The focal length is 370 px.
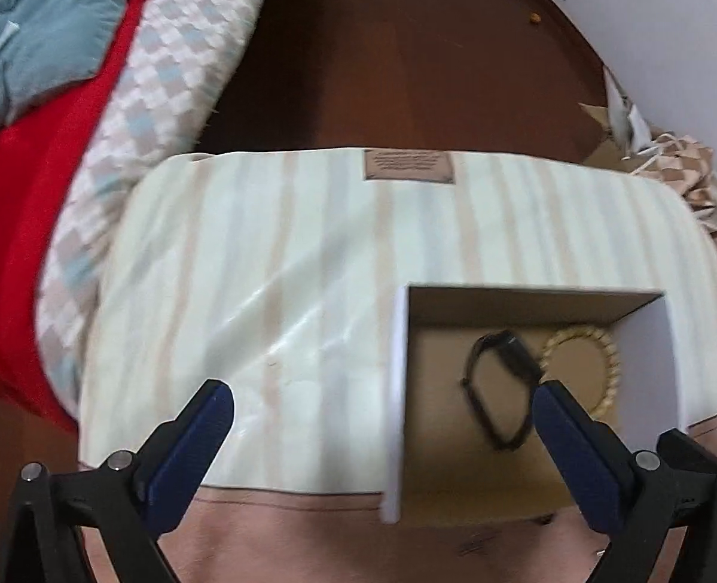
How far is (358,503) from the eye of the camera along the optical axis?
0.206 meters

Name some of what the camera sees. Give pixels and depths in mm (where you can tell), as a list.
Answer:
- watch [497, 383]: 227 mm
- striped cloth [289, 251]: 262 mm
- bracelet [582, 366]

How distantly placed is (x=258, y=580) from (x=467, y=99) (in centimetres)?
110.8

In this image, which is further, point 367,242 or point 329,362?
point 367,242

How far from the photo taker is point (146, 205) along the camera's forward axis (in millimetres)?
287

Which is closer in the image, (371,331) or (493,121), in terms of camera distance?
(371,331)

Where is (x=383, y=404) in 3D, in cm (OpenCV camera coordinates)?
(1.6, 7.3, 22.8)

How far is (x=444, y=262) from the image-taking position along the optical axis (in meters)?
0.259

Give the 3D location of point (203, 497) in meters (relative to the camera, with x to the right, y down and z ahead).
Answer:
(-0.107, 0.140, 0.206)

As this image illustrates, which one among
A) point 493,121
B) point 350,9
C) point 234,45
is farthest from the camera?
point 350,9

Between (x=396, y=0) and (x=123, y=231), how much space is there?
1.463 metres

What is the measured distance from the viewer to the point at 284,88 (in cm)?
95.0

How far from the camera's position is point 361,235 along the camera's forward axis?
0.871ft

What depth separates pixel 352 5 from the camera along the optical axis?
3.724ft

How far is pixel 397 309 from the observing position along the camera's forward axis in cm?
17.9

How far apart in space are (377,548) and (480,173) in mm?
294

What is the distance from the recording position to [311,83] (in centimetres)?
95.4

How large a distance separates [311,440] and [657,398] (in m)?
0.229
